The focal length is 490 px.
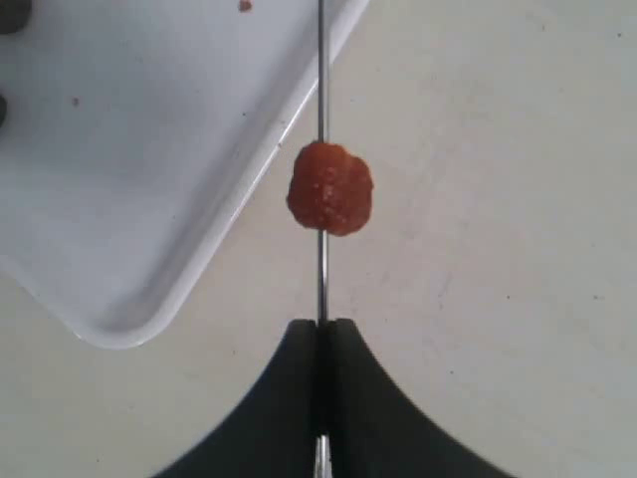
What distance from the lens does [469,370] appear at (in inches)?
6.66

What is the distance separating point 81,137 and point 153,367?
0.331 feet

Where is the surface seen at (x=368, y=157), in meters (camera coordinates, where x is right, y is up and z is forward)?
(0.019, 0.022, 0.179)

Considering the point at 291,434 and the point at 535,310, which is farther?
the point at 535,310

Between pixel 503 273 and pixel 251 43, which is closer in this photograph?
pixel 503 273

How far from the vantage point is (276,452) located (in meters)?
0.066

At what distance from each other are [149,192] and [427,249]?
0.113 meters

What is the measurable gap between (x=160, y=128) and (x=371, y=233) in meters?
0.096

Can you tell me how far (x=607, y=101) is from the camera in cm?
15.9

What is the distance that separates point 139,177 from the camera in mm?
202

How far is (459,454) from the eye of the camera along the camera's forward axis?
0.065 meters

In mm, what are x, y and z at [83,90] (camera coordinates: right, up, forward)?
(-99, 54, 209)

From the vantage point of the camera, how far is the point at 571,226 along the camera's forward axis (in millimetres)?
162

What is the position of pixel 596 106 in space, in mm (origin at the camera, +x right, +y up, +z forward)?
(90, 36, 160)

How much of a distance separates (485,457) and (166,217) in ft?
0.480

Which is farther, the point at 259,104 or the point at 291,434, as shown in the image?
the point at 259,104

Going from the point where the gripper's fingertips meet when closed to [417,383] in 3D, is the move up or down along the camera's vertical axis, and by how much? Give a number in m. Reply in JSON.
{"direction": "down", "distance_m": 0.025}

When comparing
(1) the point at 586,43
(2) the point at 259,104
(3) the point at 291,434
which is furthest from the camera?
(2) the point at 259,104

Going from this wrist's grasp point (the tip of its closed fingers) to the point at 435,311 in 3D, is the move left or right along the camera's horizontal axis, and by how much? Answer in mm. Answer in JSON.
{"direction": "right", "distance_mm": 40}

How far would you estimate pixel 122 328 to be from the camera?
199 mm

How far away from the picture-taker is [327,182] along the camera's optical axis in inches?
4.06

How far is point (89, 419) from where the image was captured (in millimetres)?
208

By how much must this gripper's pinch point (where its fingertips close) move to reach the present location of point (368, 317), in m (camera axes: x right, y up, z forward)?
(0.017, -0.002, 0.058)

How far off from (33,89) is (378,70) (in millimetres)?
151

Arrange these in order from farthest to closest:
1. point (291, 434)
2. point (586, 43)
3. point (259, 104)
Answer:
1. point (259, 104)
2. point (586, 43)
3. point (291, 434)

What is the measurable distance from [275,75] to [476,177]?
8.3 centimetres

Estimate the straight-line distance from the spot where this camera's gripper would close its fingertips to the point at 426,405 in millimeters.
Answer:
72
